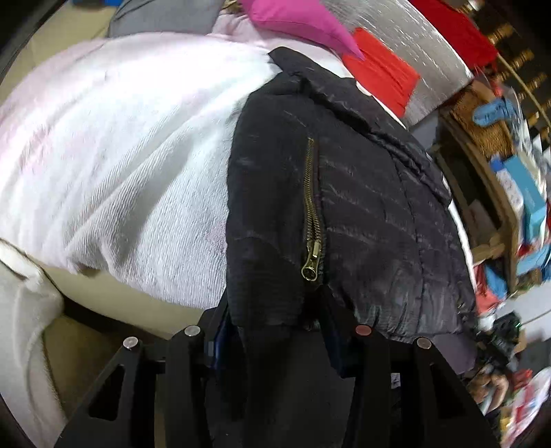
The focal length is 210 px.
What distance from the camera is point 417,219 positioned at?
0.238 m

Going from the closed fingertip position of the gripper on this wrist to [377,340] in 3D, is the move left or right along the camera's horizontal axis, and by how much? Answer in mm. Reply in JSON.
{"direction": "right", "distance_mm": 40}

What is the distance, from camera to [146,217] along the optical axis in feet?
0.378

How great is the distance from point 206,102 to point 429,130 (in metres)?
1.301

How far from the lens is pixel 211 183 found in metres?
0.143

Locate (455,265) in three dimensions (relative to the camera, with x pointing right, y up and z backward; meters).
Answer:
(0.301, -0.048, -0.255)

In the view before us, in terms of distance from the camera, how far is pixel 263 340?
9.7 cm

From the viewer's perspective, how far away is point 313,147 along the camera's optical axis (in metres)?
0.176

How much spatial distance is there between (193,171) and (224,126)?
0.059m

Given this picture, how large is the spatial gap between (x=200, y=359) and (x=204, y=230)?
0.084 m

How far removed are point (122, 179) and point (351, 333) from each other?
0.157 meters

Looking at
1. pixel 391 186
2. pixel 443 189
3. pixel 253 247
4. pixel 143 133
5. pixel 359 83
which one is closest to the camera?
pixel 253 247

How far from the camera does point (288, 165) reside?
0.146m

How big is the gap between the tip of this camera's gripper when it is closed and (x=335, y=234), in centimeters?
6.0

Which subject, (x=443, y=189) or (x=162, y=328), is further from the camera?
(x=443, y=189)

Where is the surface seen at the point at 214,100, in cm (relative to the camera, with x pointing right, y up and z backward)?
(-6.1, 13.5, -17.2)

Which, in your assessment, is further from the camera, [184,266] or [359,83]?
[359,83]

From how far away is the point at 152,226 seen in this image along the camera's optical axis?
0.117 m

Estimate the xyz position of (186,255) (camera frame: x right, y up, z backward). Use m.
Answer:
(-0.055, -0.011, -0.122)

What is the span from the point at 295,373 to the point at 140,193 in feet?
0.473

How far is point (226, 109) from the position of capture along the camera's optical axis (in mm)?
174

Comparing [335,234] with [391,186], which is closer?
[335,234]

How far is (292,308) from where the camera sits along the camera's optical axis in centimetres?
10.7

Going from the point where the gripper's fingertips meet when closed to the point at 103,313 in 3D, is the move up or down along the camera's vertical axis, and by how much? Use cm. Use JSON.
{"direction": "down", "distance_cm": 2.3}

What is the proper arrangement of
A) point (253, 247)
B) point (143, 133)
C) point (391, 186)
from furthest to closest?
point (391, 186), point (143, 133), point (253, 247)

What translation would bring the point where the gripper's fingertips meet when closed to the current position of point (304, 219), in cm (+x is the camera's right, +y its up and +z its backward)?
(1.9, 4.6, -0.5)

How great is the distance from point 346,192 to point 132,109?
210mm
